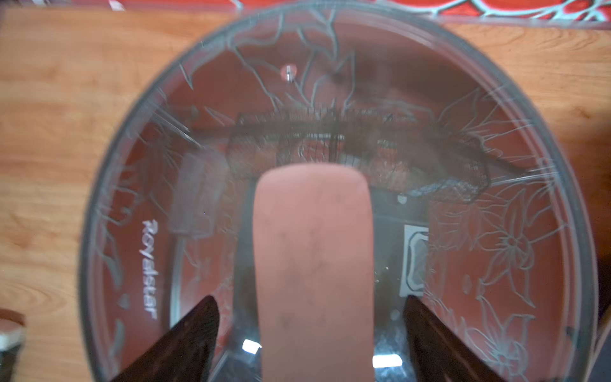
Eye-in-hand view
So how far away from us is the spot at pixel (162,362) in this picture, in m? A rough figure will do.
The depth is 0.06 meters.

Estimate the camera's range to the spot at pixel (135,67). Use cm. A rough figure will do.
It's about 26 centimeters away.

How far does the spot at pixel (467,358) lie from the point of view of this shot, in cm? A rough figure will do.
I'd say 6 centimeters.

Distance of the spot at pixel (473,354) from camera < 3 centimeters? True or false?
false

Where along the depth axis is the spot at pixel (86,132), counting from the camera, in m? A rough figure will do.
It's about 0.25 meters away.

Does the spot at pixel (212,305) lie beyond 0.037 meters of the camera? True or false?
true

